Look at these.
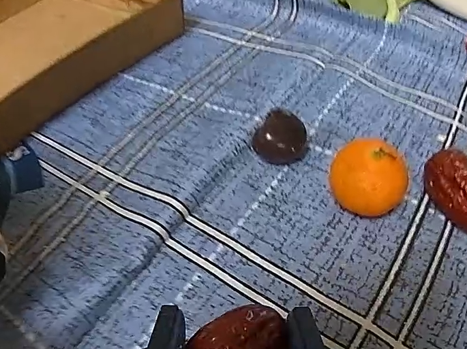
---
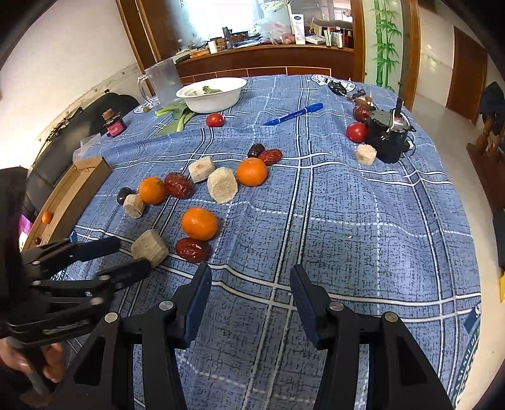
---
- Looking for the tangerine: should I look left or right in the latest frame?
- Left
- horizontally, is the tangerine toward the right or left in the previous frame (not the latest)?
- Right
